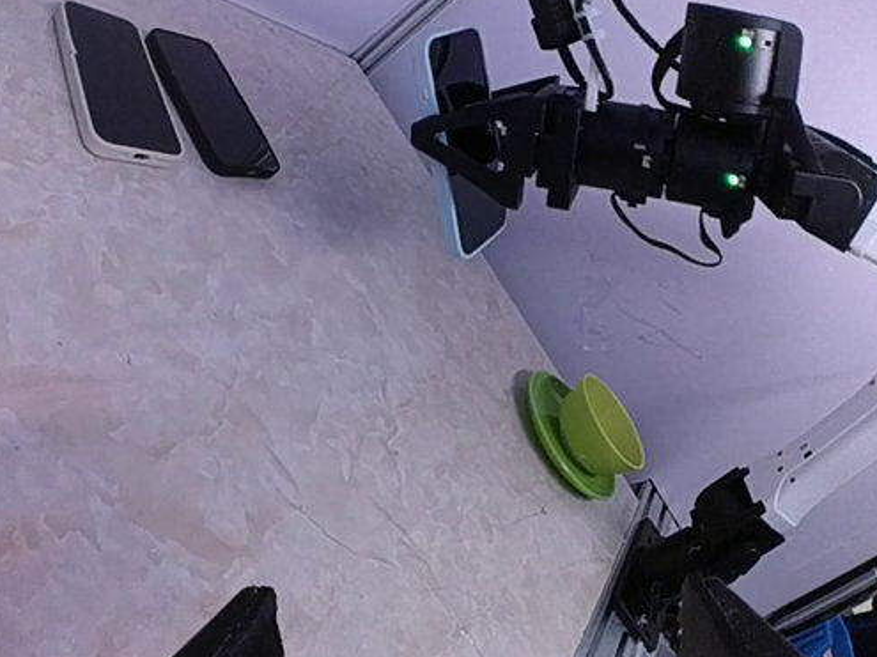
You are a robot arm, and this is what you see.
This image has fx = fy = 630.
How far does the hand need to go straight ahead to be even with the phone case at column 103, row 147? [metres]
Estimated 0.263 m.
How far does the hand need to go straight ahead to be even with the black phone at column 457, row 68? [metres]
Estimated 0.336 m.
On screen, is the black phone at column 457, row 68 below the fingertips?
No.
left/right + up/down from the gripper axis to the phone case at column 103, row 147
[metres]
To line the gripper up with the phone case at column 103, row 147 in its own frame, it should move 0.216 m to the left and 0.033 m up.
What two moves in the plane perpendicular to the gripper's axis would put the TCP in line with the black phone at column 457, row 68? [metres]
It's 0.009 m to the left and 0.058 m up in the gripper's frame.
